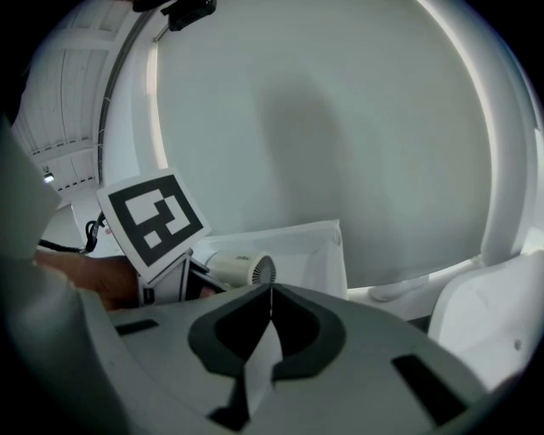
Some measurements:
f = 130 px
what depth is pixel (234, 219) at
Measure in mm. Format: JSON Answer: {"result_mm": 511}
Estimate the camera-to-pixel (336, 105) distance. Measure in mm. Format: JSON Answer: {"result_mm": 262}
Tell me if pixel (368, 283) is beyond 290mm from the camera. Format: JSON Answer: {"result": true}
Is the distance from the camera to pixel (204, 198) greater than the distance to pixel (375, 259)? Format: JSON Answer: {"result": true}
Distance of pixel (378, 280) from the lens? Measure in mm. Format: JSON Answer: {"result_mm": 396}
